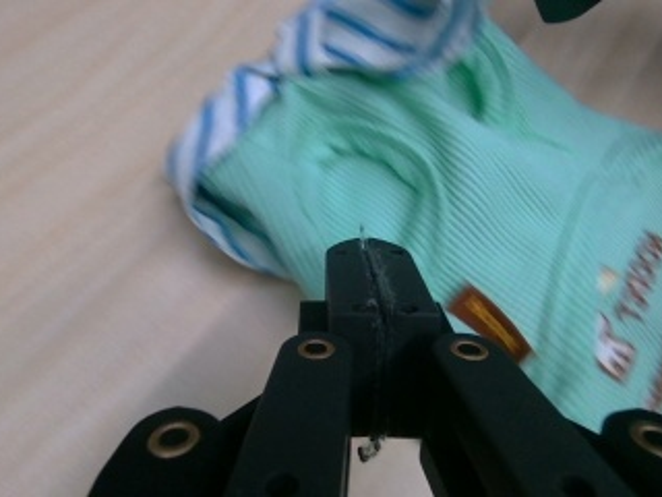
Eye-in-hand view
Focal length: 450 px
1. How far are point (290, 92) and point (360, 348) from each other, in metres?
0.112 meters
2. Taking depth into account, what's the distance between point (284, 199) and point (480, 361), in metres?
0.078 meters
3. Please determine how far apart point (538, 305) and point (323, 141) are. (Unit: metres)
0.094 meters
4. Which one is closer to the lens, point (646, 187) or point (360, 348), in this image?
point (360, 348)
